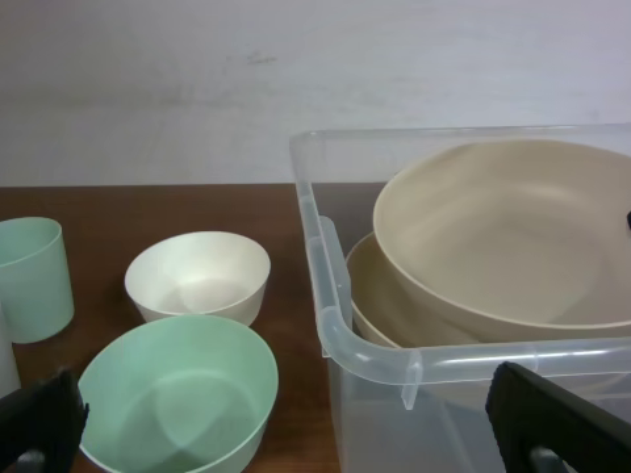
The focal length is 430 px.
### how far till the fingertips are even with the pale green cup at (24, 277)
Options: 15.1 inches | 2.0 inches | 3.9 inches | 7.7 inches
7.7 inches

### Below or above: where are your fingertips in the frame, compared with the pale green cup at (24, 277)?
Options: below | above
below

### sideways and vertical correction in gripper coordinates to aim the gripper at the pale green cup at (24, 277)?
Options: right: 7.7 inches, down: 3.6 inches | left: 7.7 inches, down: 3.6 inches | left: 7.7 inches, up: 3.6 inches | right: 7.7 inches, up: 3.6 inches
left: 7.7 inches, down: 3.6 inches

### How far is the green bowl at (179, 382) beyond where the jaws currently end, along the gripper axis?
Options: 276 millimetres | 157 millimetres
157 millimetres

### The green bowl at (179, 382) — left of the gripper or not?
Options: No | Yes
Yes

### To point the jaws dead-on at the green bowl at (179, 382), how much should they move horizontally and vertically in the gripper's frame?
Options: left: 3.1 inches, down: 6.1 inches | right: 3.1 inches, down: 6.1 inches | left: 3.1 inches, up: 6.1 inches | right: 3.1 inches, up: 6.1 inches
left: 3.1 inches, down: 6.1 inches

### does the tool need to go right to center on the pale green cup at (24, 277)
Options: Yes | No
No

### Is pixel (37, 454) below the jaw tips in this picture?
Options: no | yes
yes

